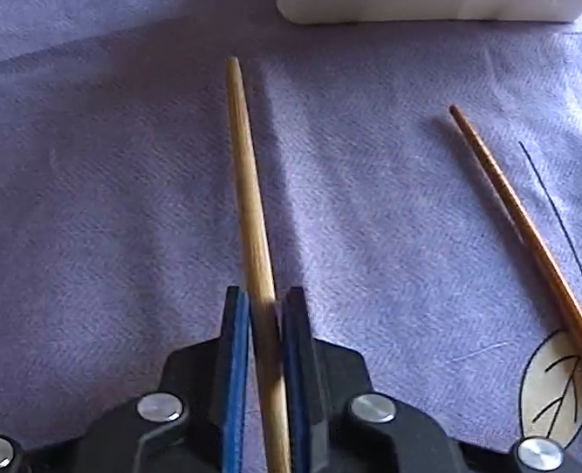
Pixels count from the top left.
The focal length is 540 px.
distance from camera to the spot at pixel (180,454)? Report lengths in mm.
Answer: About 78 mm
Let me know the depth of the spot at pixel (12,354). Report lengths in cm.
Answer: About 13.9 cm
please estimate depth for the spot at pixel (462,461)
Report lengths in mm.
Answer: About 77 mm
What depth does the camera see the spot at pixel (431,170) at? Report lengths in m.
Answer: About 0.168 m
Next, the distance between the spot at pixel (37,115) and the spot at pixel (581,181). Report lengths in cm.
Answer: About 19.0 cm
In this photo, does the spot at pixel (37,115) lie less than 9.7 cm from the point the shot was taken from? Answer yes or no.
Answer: No
